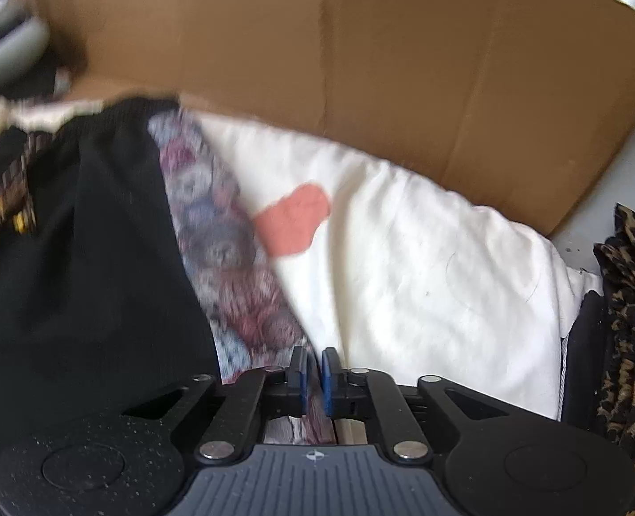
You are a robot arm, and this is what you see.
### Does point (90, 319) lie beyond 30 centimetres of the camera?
no

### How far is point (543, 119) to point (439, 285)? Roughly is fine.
Roughly 14 centimetres in a straight line.

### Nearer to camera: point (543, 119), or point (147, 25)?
Going with point (543, 119).

